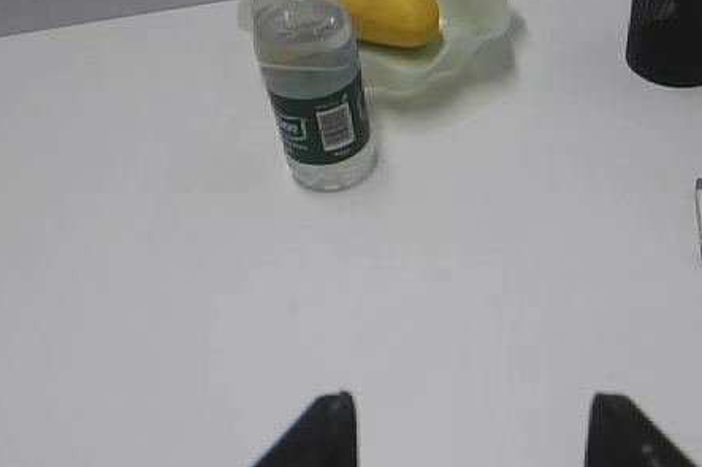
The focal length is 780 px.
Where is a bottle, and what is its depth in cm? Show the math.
Location: (305, 38)
Edge pixels: (259, 60), (354, 36)
Size in the image = √((354 − 259)² + (60 − 36)²) = 98 px
True size ≈ 5.5 cm
Distance from the camera = focal length × true size ÷ size in the image = 780 × 5.5 ÷ 98 = 43.8 cm
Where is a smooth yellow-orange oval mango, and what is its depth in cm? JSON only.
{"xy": [393, 8], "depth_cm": 58.2}
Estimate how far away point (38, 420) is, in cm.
40.5
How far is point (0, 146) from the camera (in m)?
0.563
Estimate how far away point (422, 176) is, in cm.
51.8
